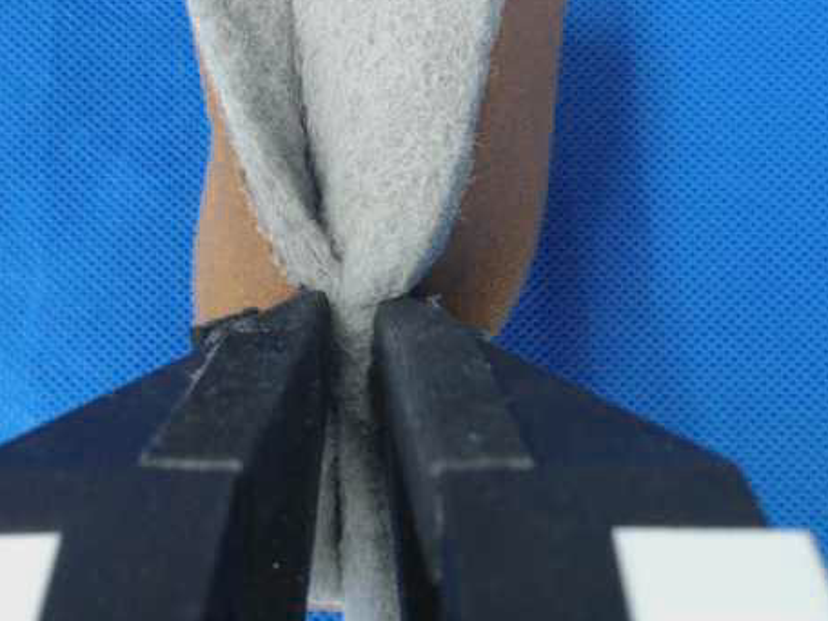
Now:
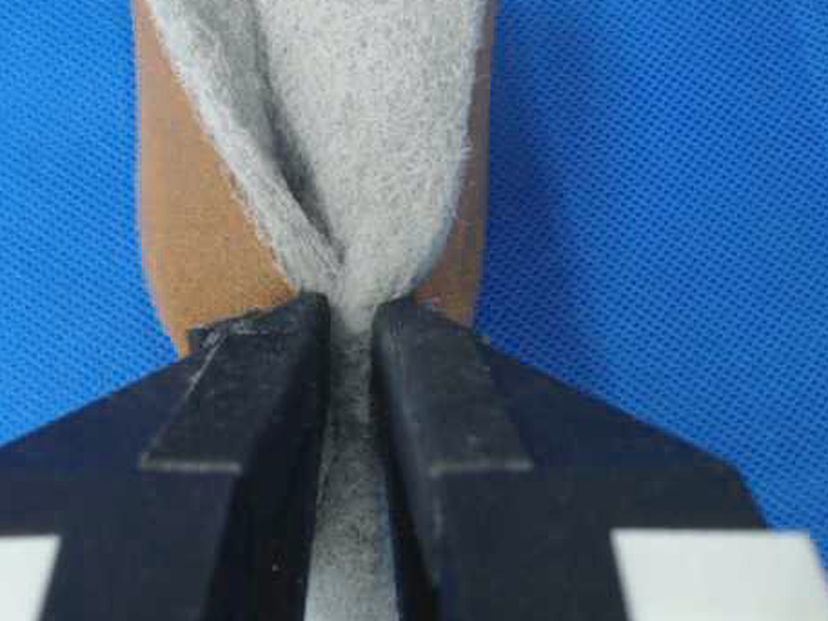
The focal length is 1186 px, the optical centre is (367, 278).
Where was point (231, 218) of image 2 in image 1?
moved
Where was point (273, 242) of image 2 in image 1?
moved
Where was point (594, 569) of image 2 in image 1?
on the gripper
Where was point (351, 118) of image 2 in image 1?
moved
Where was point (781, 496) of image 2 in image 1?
out of view
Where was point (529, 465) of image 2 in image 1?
on the gripper
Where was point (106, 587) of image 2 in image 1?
on the gripper
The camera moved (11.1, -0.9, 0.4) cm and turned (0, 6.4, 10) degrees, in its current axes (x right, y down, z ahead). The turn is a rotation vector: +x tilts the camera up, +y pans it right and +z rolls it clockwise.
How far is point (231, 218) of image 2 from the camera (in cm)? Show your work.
Match in image 1: it moved, so can't triangulate
Depth by eye ≈ 16.2 cm
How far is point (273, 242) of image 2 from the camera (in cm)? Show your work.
Match in image 1: it moved, so can't triangulate
Depth by eye ≈ 15.8 cm
